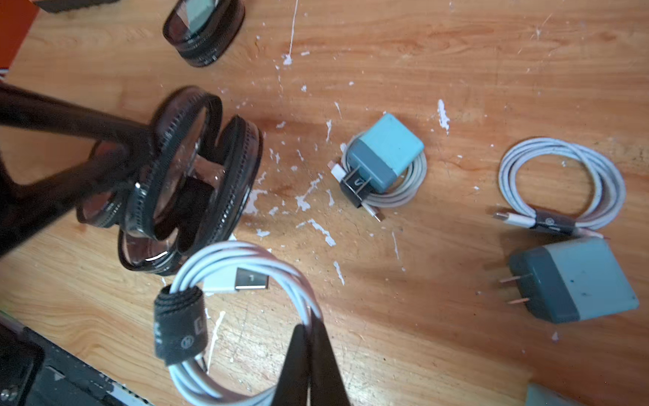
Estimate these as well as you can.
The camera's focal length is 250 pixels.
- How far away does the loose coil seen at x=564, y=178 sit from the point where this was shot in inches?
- 7.7 inches
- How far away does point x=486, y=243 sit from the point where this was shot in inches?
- 7.7 inches
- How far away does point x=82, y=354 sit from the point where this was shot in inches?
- 9.8 inches
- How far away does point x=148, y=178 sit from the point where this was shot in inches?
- 5.2 inches
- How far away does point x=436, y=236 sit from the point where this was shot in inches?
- 8.1 inches
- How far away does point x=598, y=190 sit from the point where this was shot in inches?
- 7.2 inches
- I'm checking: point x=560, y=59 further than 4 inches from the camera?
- yes
